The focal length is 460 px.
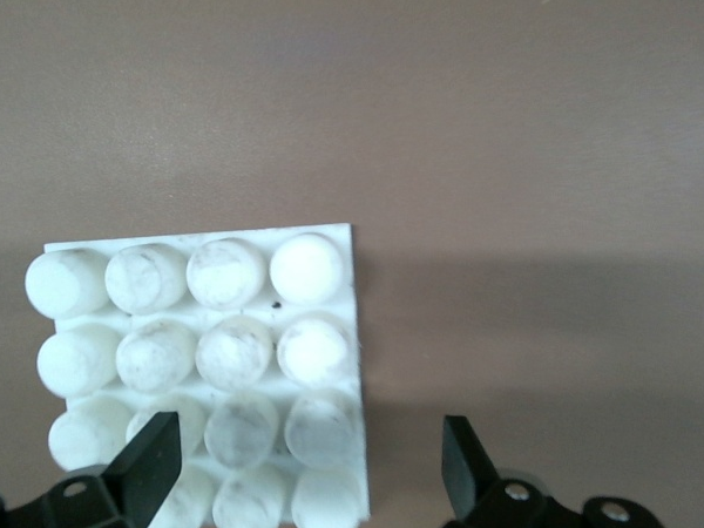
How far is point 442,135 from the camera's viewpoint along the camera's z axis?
180mm

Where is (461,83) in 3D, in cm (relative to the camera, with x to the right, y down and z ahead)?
(4.3, -7.1, 17.8)

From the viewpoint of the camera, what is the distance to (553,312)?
0.608 feet

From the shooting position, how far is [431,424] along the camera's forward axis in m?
0.193

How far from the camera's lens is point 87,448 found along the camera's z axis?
7.07 inches

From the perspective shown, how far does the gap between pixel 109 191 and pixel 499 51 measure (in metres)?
0.168

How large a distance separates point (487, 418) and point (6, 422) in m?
0.214

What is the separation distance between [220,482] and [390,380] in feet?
0.283

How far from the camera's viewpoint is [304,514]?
0.180 metres

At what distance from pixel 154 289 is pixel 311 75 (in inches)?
4.07

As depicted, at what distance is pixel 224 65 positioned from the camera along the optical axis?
180mm

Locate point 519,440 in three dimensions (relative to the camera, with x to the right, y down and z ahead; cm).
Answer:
(7.0, 7.4, 19.2)

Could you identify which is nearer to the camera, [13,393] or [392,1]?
[392,1]

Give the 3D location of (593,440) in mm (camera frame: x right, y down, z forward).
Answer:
(101, 74, 190)

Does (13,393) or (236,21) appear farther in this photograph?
(13,393)

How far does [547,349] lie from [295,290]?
10.6 centimetres

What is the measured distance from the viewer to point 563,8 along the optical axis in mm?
173

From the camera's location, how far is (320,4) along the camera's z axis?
0.176 m

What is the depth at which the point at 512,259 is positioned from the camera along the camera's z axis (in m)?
0.184

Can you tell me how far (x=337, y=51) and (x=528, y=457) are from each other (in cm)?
18.5
